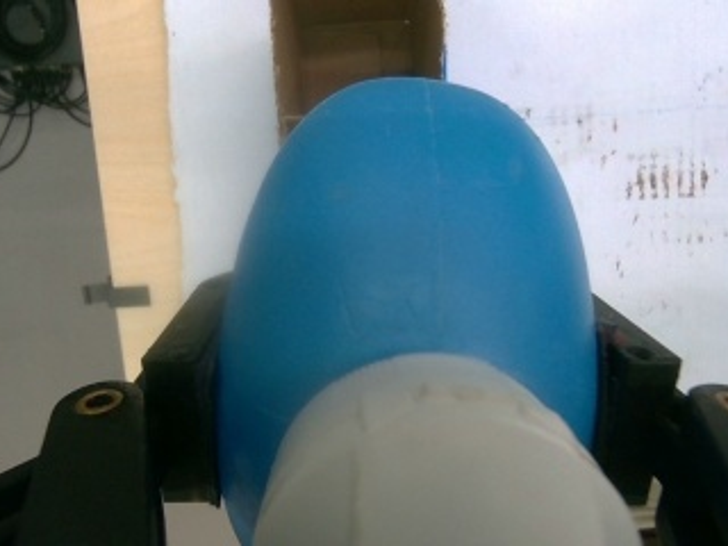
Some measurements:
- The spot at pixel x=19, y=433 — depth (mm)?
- 1247 mm
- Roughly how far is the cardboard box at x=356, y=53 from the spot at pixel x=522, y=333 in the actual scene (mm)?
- 419 mm
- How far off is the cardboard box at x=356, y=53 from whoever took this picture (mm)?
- 439 mm
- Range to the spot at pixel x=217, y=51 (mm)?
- 450 mm
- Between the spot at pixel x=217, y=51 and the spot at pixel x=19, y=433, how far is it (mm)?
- 1278 mm
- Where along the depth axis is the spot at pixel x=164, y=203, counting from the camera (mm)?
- 483 mm
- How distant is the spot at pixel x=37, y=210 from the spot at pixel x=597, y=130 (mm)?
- 1218 mm
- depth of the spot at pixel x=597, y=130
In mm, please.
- 454 mm
